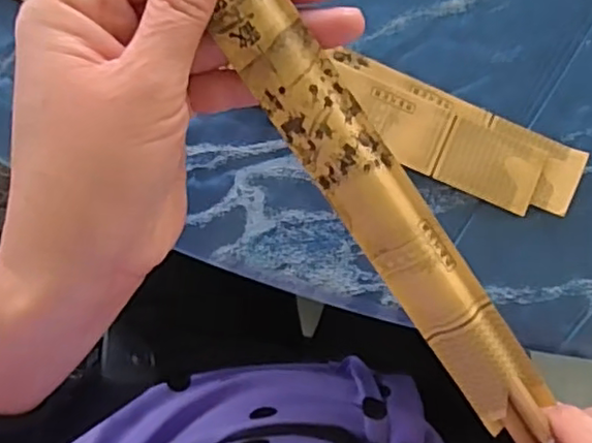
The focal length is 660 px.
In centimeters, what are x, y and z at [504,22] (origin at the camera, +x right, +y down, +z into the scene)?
(9.7, -9.3, 29.5)

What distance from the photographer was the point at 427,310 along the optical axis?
23.5cm

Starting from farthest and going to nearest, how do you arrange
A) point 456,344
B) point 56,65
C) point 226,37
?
point 456,344 > point 226,37 > point 56,65

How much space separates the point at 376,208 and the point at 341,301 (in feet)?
0.264

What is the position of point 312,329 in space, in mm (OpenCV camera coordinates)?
(16, 93, 586)

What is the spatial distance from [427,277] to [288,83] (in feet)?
0.271

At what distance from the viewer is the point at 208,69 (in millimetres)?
228

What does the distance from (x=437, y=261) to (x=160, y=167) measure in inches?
3.92

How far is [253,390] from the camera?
424 mm

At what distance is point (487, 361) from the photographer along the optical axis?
0.236m

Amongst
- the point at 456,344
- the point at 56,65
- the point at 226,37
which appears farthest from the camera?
the point at 456,344

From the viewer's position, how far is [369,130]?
0.725ft

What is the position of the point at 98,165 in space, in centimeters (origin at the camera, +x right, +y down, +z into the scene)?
(-5.6, -1.7, 18.9)

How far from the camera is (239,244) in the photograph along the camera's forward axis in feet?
0.965

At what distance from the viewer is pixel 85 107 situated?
0.190m

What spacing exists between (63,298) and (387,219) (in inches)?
4.20

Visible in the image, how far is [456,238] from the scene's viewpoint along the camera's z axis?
292 millimetres

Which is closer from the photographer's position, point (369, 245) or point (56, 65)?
point (56, 65)

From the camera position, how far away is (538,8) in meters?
0.296

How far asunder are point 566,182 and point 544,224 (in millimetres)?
21

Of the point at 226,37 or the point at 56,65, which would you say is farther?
the point at 226,37

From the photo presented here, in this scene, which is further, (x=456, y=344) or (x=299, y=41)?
(x=456, y=344)
